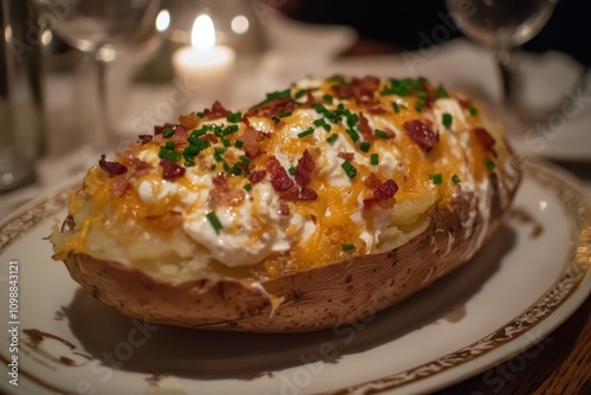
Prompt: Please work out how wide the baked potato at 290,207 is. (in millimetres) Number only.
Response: 68

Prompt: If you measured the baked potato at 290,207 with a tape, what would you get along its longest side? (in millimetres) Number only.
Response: 133

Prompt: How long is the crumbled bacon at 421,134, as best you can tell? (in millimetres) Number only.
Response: 11

